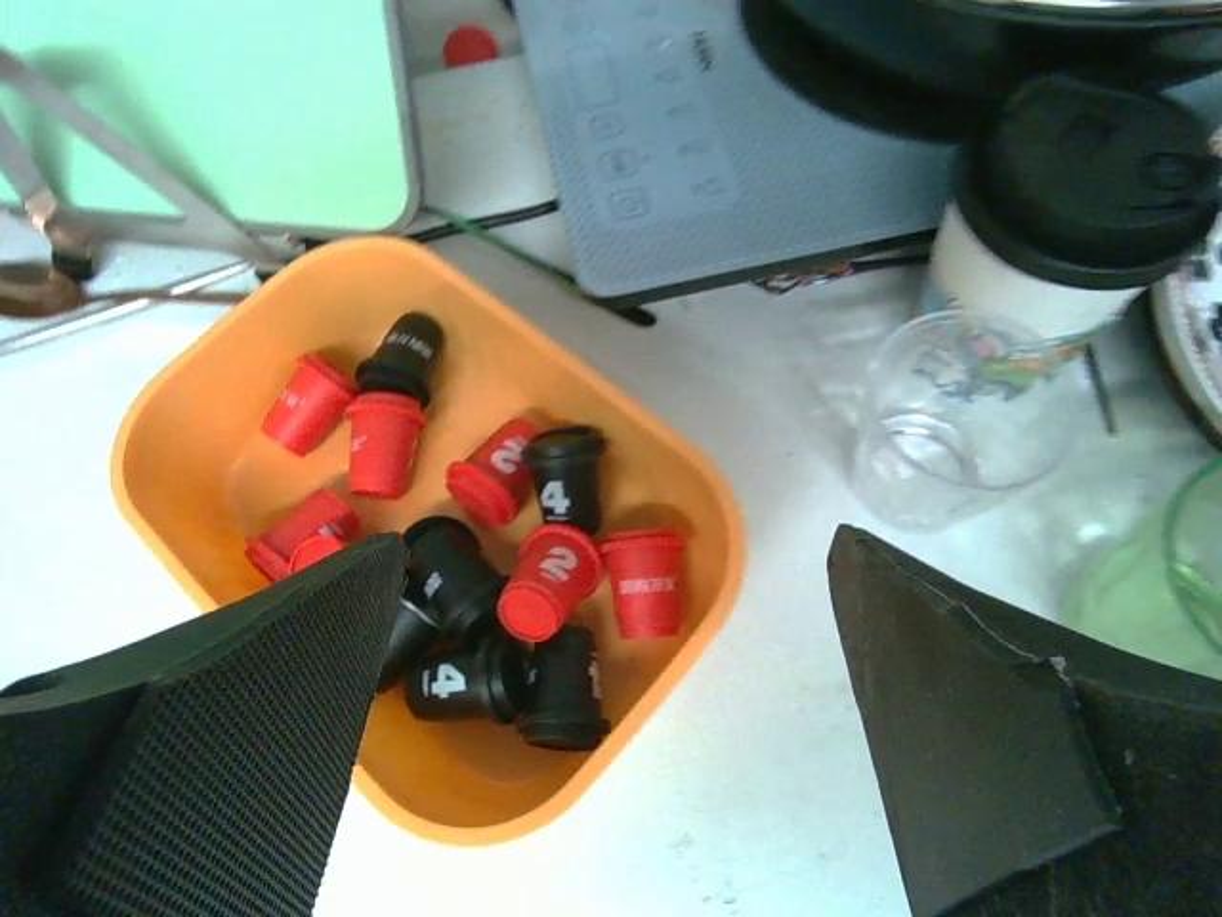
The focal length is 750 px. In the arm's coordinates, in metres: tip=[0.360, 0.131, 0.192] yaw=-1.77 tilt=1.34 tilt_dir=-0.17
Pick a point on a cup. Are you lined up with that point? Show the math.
Cup: pixel (558, 572)
Spot straight below the gripper: (653, 696)
Offset right in the image ≈ -0.033 m
Offset up in the image ≈ 0.040 m
Image right, in the arm's axes = (cos(yaw), sin(yaw)) = (cos(-1.77), sin(-1.77)) = (-0.198, -0.980)
Image up, in the arm's axes = (-sin(yaw), cos(yaw)) = (0.980, -0.198)
Move = offset right · image right + offset up · image up = -0.033 · (-0.198, -0.980) + 0.040 · (0.980, -0.198) = (0.046, 0.024) m
Goal = tip + move = (0.360, 0.131) + (0.046, 0.024) = (0.406, 0.155) m
Distance to move = √(0.046² + 0.024²) = 0.052 m
Lined up (within 0.02 m)? 0.052 ≥ 0.02, so no
